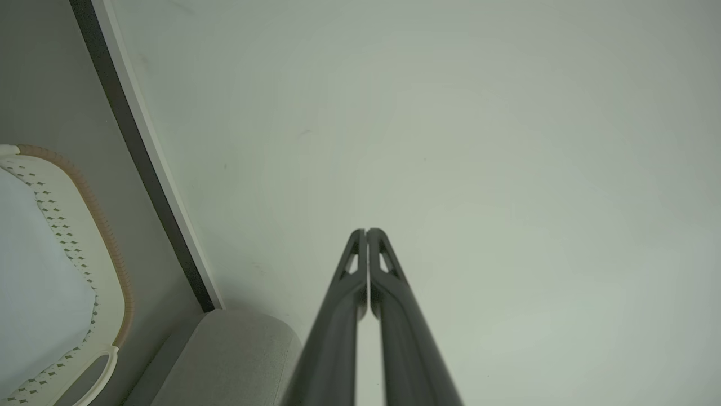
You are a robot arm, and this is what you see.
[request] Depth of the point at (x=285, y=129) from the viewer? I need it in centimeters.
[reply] I'd estimate 53.8 cm.
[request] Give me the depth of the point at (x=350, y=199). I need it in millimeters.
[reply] 616 mm.
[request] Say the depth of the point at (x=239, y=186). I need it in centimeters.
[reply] It's 60.7 cm away.
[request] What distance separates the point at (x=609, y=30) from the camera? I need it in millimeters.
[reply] Roughly 433 mm.
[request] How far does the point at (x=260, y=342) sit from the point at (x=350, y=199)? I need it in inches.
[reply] The distance is about 15.4 in.
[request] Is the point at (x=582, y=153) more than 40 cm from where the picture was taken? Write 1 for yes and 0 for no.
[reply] 1
